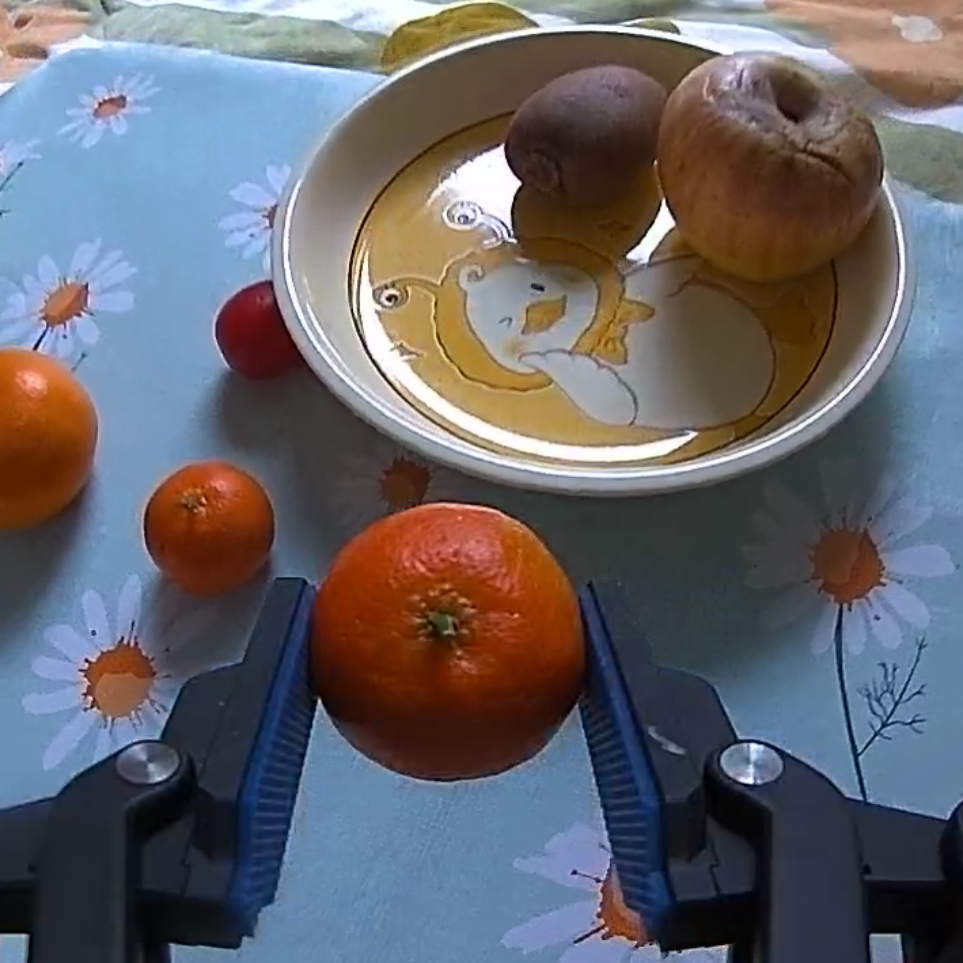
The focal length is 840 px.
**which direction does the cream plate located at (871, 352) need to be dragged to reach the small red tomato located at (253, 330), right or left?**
Left.

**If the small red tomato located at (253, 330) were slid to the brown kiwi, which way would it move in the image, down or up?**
Up.

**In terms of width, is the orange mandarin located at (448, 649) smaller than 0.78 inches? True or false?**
False.

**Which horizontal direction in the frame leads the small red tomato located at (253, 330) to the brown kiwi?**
Right.

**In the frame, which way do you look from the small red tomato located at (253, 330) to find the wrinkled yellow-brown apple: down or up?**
Up.

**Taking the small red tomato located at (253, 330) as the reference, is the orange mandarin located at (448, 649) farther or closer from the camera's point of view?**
Closer.

